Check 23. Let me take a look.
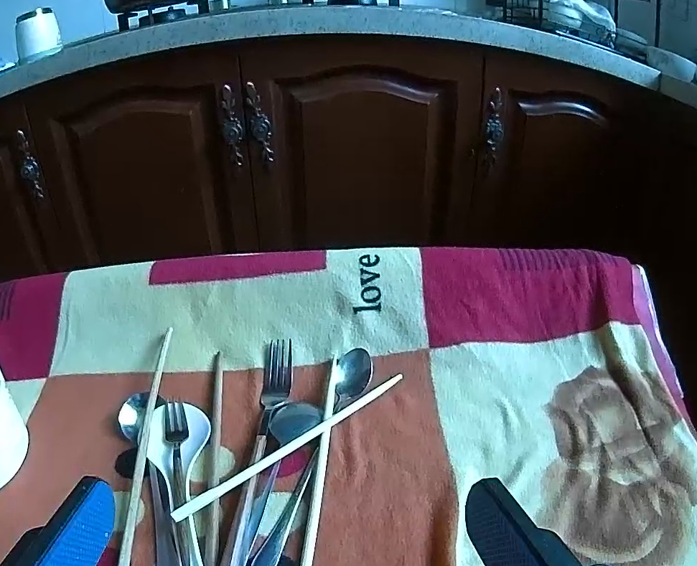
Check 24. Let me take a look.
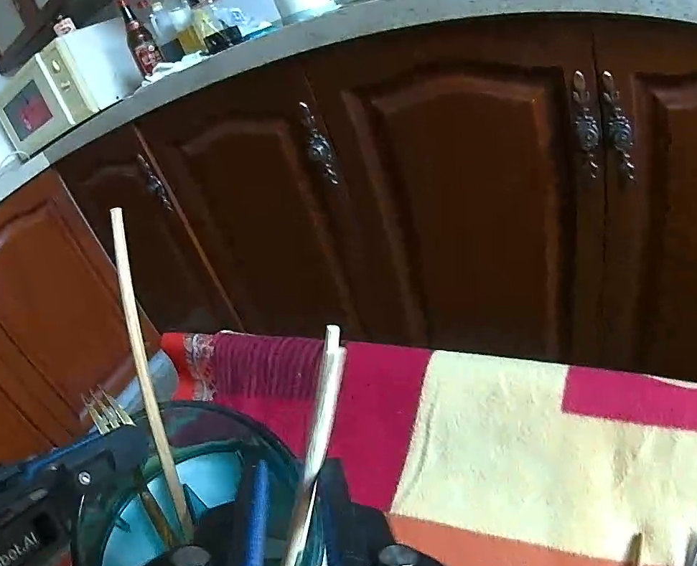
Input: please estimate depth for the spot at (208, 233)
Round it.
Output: 91 cm
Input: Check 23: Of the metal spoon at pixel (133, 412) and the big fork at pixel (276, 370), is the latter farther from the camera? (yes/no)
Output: Yes
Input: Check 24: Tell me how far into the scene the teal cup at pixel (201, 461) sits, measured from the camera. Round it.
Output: 20 cm
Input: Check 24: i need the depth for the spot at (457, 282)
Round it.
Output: 74 cm
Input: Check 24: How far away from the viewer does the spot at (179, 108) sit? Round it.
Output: 73 cm
